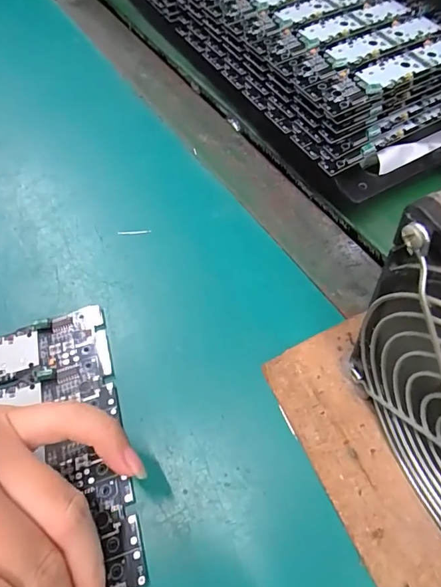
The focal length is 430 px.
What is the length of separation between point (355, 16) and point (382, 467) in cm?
27.7

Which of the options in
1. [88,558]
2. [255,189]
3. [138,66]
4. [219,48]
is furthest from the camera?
[138,66]

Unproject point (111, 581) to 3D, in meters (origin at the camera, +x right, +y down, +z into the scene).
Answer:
(-0.041, 0.108, 0.177)

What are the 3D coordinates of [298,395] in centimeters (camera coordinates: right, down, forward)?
(3.7, 4.8, 20.7)

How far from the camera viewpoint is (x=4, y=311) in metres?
0.25

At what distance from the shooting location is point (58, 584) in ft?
0.47

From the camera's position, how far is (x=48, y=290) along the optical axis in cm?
25.4

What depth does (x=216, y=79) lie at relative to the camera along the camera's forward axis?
35.5 cm

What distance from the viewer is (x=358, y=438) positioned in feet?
0.64

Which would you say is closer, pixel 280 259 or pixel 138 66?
pixel 280 259

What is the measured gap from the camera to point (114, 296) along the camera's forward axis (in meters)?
0.25

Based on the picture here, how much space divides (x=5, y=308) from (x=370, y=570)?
0.705ft

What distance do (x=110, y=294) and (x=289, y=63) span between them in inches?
6.88

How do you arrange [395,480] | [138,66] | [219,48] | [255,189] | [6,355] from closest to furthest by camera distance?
[395,480], [6,355], [255,189], [219,48], [138,66]

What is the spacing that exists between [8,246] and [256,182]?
0.525 ft

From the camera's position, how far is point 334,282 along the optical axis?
0.786 ft

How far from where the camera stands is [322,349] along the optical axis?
217 mm

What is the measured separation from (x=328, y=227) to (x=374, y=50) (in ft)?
0.37

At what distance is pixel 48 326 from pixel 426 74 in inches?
10.11

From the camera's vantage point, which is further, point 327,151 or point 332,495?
point 327,151

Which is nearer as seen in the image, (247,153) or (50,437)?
(50,437)

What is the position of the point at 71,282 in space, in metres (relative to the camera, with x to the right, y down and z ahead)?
(-0.085, -0.007, 0.256)

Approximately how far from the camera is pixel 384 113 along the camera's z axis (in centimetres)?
24.1
